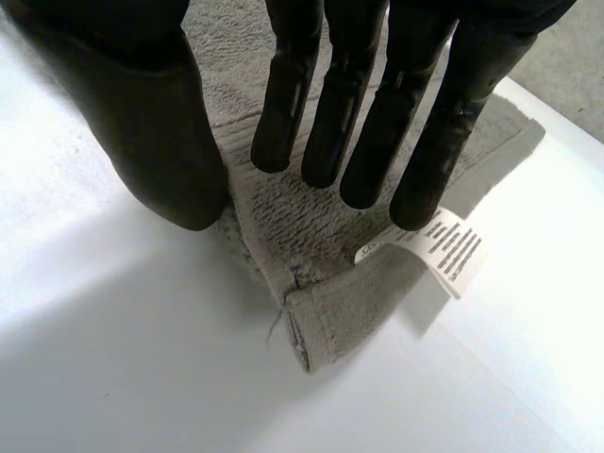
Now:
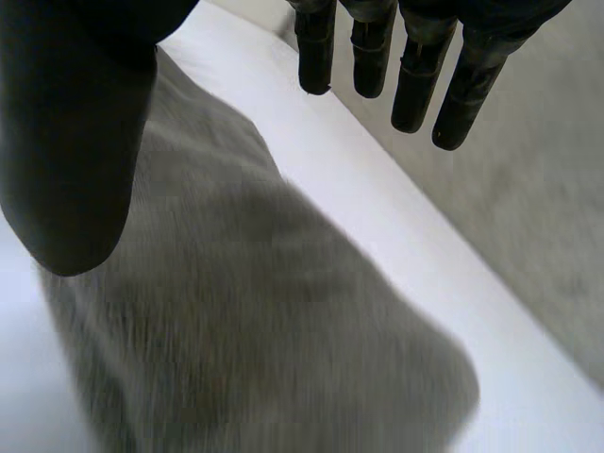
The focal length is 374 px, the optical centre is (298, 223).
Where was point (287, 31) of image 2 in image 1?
out of view
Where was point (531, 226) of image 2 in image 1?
out of view
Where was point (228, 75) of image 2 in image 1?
out of view
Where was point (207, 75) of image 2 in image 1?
out of view
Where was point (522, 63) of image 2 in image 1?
out of view
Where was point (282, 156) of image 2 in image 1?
out of view
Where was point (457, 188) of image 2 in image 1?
out of view
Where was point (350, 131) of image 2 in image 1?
out of view
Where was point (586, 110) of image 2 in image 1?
out of view
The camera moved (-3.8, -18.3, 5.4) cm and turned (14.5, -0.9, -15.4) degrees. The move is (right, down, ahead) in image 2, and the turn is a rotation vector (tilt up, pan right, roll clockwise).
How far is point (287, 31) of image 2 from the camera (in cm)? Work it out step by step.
Same point in image 1: out of view, so can't triangulate
Estimated depth ≈ 87.6 cm
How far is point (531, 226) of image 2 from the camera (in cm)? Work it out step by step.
Same point in image 1: out of view, so can't triangulate
Estimated depth ≈ 55.6 cm
